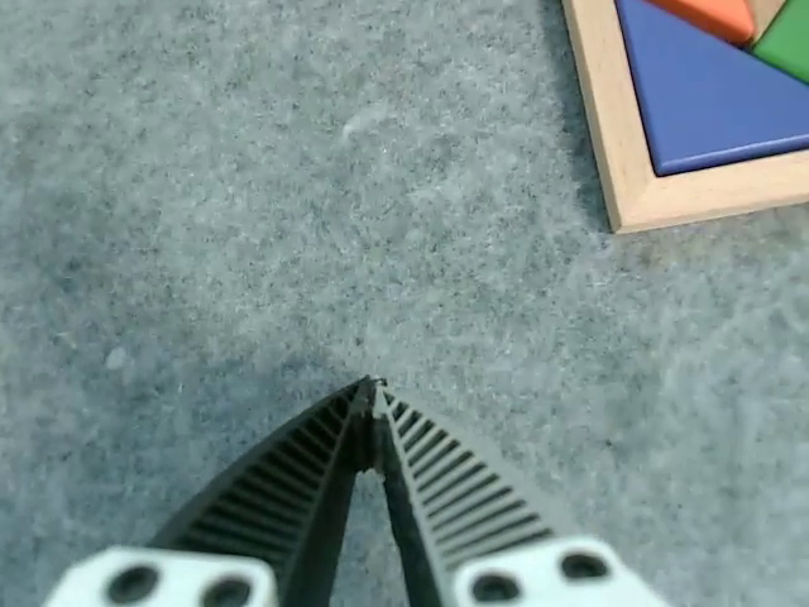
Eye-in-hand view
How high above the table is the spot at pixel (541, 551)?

0.060 metres

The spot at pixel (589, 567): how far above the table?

0.058 metres

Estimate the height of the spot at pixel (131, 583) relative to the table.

0.070 metres

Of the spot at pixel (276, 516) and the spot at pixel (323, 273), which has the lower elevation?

the spot at pixel (323, 273)

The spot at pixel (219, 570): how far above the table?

0.069 metres

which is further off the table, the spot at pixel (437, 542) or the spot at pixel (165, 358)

the spot at pixel (437, 542)

